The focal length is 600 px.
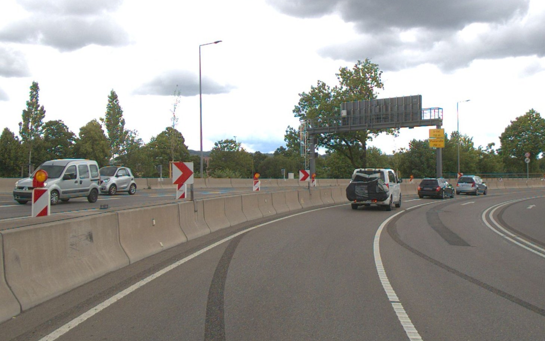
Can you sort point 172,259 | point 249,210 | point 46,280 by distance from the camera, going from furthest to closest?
point 249,210
point 172,259
point 46,280

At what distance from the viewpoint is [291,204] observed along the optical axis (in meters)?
25.8

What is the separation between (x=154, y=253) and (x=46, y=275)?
12.3 ft

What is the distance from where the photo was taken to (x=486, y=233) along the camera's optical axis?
1793 centimetres

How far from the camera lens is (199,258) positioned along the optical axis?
1098 centimetres

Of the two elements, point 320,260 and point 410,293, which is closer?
point 410,293

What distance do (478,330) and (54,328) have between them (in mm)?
4302

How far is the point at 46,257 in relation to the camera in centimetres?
740

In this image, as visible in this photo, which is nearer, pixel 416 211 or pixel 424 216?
pixel 424 216

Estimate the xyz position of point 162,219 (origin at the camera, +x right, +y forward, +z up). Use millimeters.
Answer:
(-2187, 12144, -937)

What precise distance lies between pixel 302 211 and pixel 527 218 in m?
9.73

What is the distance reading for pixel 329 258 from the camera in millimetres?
11342

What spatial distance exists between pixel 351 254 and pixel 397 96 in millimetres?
48680

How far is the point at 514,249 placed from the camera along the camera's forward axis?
14043 mm

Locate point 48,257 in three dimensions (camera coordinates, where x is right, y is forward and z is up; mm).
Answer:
(-2701, 7389, -1007)

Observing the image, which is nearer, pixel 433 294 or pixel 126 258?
pixel 433 294

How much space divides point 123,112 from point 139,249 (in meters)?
34.8

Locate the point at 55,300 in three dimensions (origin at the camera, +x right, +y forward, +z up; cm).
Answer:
(-255, 719, -146)

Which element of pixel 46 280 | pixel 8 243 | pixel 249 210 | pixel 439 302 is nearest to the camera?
pixel 8 243

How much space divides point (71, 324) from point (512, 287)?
6.31 m

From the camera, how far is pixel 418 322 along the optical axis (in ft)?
21.7

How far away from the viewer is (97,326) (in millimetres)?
6049

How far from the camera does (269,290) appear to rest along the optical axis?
8.15 meters
